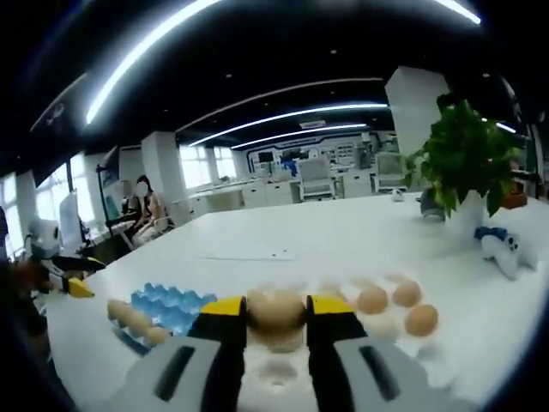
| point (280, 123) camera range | 204.2 inches |
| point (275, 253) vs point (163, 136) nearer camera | point (275, 253) |
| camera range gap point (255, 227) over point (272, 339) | 24.3 inches |
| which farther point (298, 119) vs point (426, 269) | point (298, 119) |
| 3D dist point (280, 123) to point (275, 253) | 218.8 inches |
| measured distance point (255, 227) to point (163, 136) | 174.1 inches |
